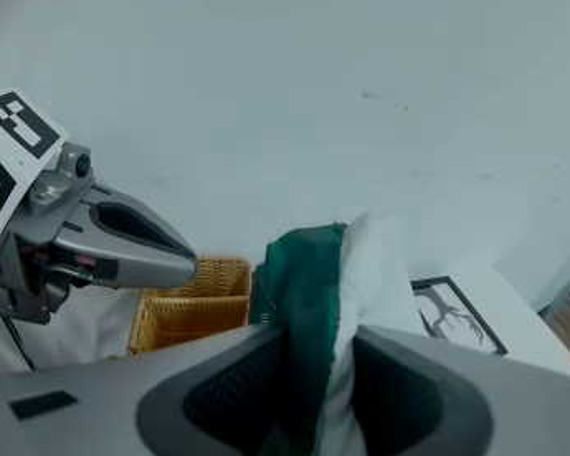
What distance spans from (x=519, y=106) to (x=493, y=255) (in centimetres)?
37.6

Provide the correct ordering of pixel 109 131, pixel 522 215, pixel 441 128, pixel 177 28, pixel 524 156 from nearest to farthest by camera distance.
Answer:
pixel 177 28 < pixel 109 131 < pixel 441 128 < pixel 524 156 < pixel 522 215

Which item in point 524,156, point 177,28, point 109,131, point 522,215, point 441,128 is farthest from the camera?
point 522,215

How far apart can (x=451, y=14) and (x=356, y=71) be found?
0.147 meters

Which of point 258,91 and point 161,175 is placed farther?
point 161,175

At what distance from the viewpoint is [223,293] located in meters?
0.352

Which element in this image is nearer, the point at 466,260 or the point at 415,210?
the point at 415,210

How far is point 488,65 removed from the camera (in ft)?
0.747

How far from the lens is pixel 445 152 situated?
30.2 centimetres

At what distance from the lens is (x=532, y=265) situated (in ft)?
1.992

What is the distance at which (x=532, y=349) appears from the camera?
0.328m

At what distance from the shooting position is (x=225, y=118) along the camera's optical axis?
9.42 inches

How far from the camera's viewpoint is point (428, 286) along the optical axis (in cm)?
44.6

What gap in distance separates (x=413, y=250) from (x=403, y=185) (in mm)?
148

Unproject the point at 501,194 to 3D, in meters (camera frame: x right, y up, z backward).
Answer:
(0.416, 0.058, -0.374)

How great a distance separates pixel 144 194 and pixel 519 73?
1.801 feet

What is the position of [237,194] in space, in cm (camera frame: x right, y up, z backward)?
(-5.7, 4.0, -29.3)

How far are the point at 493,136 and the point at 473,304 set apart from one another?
13.08 inches

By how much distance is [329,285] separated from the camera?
0.314ft

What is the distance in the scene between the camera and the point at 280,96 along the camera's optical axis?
23.4 centimetres

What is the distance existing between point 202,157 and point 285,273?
19.9cm

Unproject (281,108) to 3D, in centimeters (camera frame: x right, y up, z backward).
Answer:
(-0.5, 12.4, -24.2)

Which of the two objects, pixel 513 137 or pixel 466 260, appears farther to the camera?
pixel 466 260
